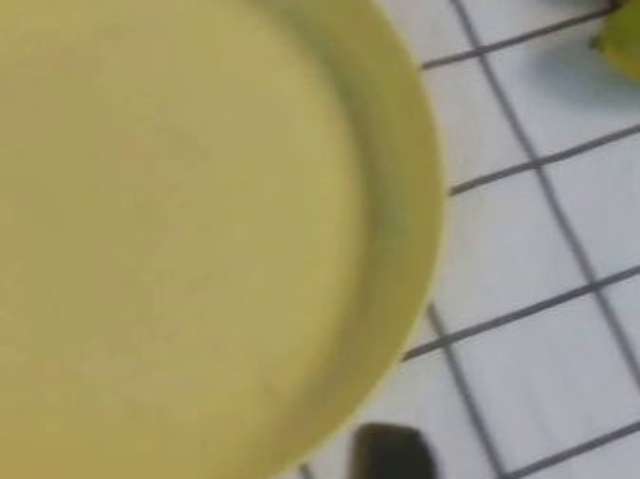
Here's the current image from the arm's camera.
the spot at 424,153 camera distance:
31.9 centimetres
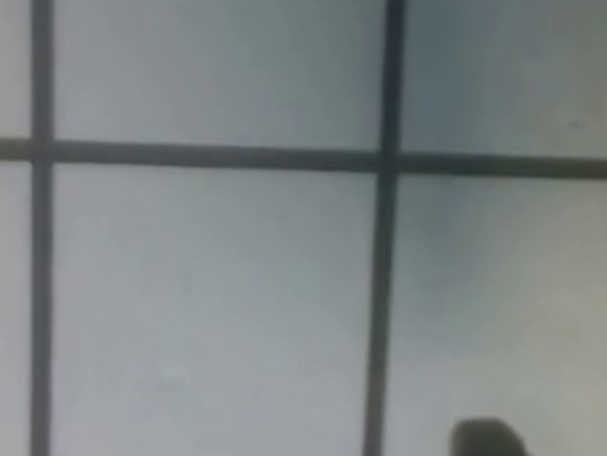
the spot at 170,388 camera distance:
14.7 centimetres
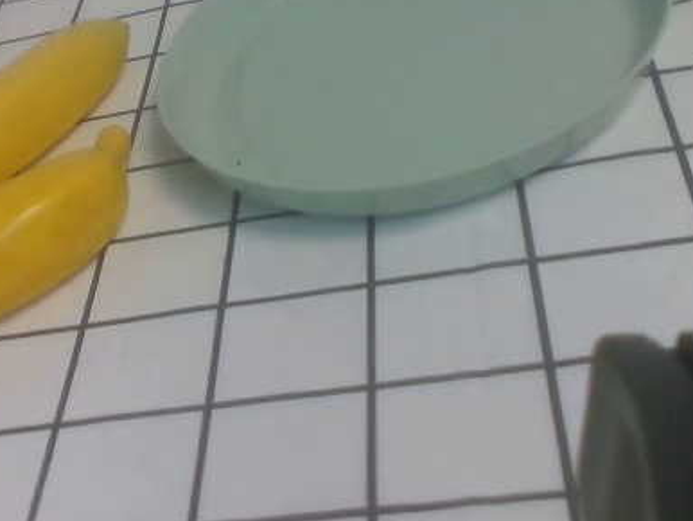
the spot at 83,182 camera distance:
36.3 centimetres
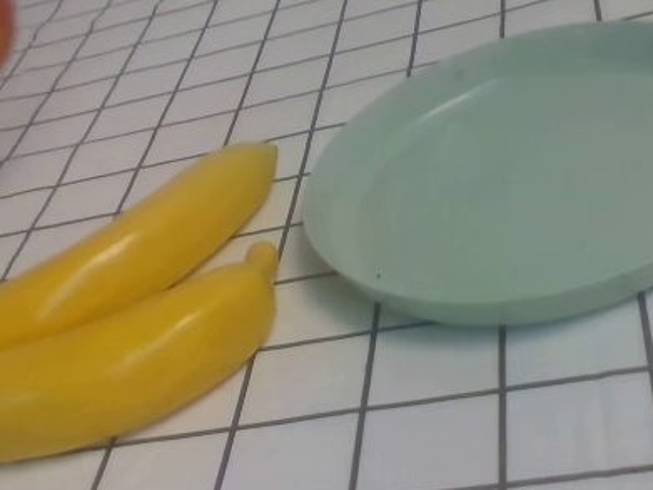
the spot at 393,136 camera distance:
45.9 centimetres
